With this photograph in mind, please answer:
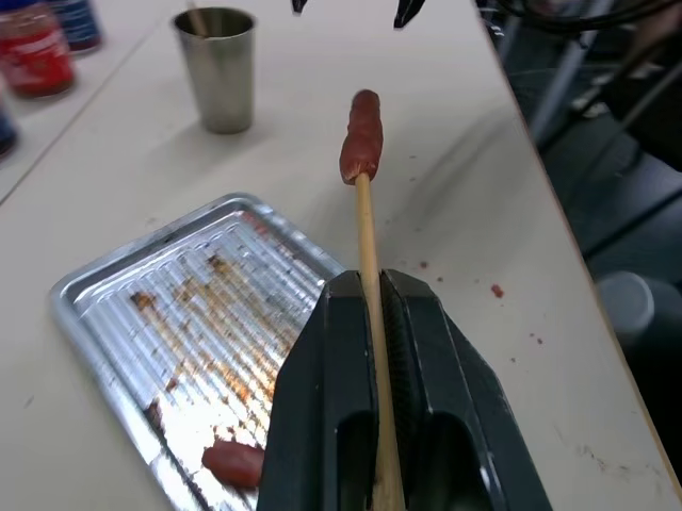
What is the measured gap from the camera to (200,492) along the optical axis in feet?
0.561

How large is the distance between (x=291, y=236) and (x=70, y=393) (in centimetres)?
14.5

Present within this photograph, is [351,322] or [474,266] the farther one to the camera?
[474,266]

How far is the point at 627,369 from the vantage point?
0.234 m

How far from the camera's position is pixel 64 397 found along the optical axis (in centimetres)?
19.2

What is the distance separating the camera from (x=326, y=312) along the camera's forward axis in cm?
7.5

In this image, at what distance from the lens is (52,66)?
379mm

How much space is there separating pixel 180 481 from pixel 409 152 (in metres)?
0.294

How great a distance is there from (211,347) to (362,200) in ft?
0.448

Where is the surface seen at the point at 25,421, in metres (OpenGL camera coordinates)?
(-0.138, -0.073, -0.185)

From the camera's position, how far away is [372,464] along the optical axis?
0.062 m

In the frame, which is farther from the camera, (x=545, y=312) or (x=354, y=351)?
(x=545, y=312)

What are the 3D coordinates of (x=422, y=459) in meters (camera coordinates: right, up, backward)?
(0.013, -0.030, -0.062)

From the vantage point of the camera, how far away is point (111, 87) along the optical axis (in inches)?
15.87

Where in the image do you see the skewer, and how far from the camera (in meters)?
(369, 250), 0.104 meters

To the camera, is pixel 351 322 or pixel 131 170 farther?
pixel 131 170

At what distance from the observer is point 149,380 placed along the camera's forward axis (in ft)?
0.670

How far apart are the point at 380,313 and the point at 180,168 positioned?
283 mm
